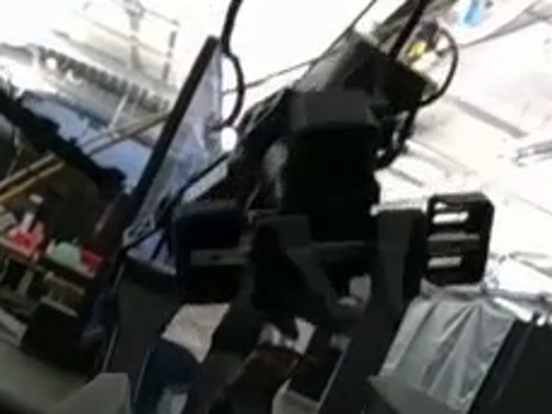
### Estimate how far the spot at (541, 234) lies from the spot at (145, 37) in the physical scene.
Approximately 2.63 m

### Looking at this photo, is the spot at (230, 261) or the spot at (165, 15) farther from where the picture was taken?
The spot at (165, 15)

### What's the distance to the spot at (80, 6) from the camera position?
Approximately 4.87 m

### Find the distance between the spot at (464, 169) and the camera.
Approximately 4.76 m

### How far is the spot at (165, 15) away from the spot at (464, 169)?
Approximately 2.02 m

### Please report the distance between the lens and the spot at (541, 234).
Approximately 4.70 m

### How much is the distance from the spot at (34, 311) to the spot at (230, 261)?
Approximately 0.88 m

### What's the camera's distance to the spot at (34, 311)?
Approximately 1.25 m

